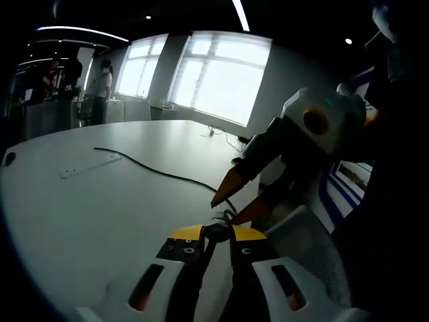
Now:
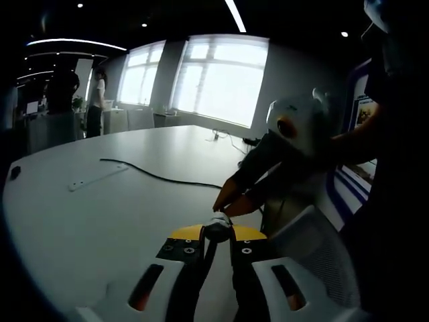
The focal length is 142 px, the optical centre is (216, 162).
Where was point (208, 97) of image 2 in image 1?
[206, 93]
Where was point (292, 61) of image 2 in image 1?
[293, 63]
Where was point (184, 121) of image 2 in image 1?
[181, 116]
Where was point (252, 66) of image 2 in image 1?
[252, 66]
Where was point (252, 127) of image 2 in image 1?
[248, 125]
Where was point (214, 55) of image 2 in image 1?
[215, 52]
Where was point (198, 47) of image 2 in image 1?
[200, 43]
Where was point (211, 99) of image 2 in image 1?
[209, 95]
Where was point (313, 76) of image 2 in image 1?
[313, 80]
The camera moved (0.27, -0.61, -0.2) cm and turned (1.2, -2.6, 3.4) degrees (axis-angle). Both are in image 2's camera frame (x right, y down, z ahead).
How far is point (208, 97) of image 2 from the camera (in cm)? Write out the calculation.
Match in image 1: (206, 93)
Lens distortion: too large to triangulate
Depth by eye: about 246.8 cm
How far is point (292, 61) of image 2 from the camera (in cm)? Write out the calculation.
Match in image 1: (293, 63)
Lens distortion: too large to triangulate
Depth by eye: about 164.9 cm
